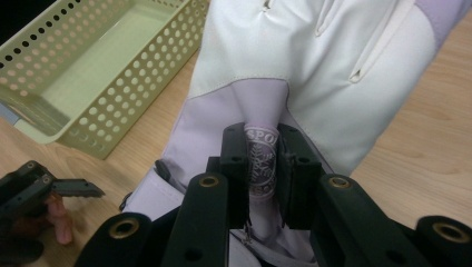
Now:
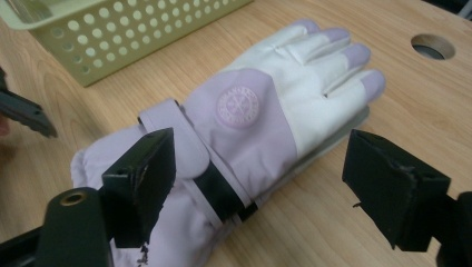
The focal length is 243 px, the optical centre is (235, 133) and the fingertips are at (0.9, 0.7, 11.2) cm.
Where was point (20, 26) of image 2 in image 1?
[48, 139]
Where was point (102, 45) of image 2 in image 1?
[108, 123]
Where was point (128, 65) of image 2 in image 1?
[131, 127]
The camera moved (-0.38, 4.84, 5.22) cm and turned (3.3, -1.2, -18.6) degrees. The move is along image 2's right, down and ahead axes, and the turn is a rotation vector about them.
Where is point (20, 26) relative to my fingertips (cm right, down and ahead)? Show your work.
In image 1: (48, 139)
Lens distortion: small
Corrected for the turn = (48, 139) rotated by (-3.3, 1.2, 18.6) degrees = (62, 95)
Disparity in y = 95 − 26 = 69 px
Pixels from centre = 95 − 133 = -38 px
Depth = (focal length × move down − pixels from centre × move ahead) / disparity = (243 × 4.84 − (-38) × 5.22) / 69 = (1176.12 − (-198.36)) / 69 = 1374.48 / 69 = 19.9 cm
Right of the camera = (x − centre x) × depth / focal length = (20 − 235) × 19.9 / 243 = -17.6 cm
Down from the camera = (y − centre y) × depth / focal length = (26 − 133) × 19.9 / 243 = -8.8 cm
From the fingertips = (right, down, depth) − fingertips = (-17.6, -8.8, 19.9) − (0.9, 0.7, 11.2) = (-18.5, -9.5, 8.7) cm
Between the fingers? no
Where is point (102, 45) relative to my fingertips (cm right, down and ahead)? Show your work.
In image 1: (108, 123)
Lens distortion: small
Corrected for the turn = (108, 123) rotated by (-3.3, 1.2, 18.6) degrees = (122, 98)
Disparity in y = 98 − 45 = 53 px
Pixels from centre = 98 − 133 = -35 px
Depth = (focal length × move down − pixels from centre × move ahead) / disparity = (243 × 4.84 − (-35) × 5.22) / 53 = (1176.12 − (-182.7)) / 53 = 1358.82 / 53 = 25.6 cm
Right of the camera ≈ -14.1 cm
Down from the camera ≈ -9.4 cm
From the fingertips = (right, down, depth) − fingertips = (-14.1, -9.4, 25.6) − (0.9, 0.7, 11.2) = (-15.0, -10.1, 14.4) cm
Between the fingers? no
